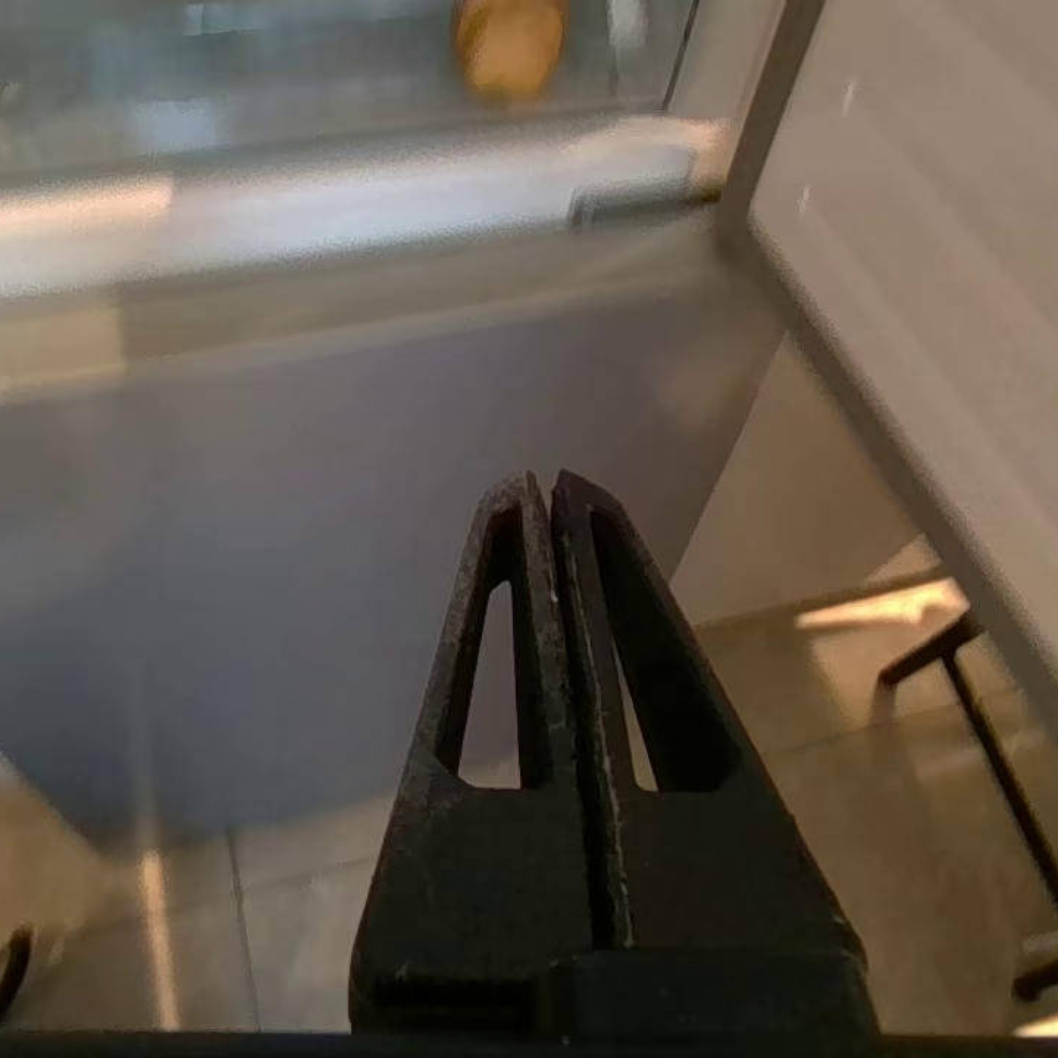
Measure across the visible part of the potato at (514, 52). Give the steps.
Real size ≈ 5.9 cm
Opposite edges: (456, 52), (560, 52)
Size in the image = 560 - 456 = 104 px
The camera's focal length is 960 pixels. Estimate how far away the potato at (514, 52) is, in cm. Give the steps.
Distance from the camera = focal length · real size / size in the image = 960 · 5.9 / 104 = 54.5 cm
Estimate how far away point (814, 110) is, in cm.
45.4
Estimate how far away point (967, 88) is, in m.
0.367
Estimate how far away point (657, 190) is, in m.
0.584
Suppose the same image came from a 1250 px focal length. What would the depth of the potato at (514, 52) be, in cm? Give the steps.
Distance from the camera = focal length · real size / size in the image = 1250 · 5.9 / 104 = 70.9 cm
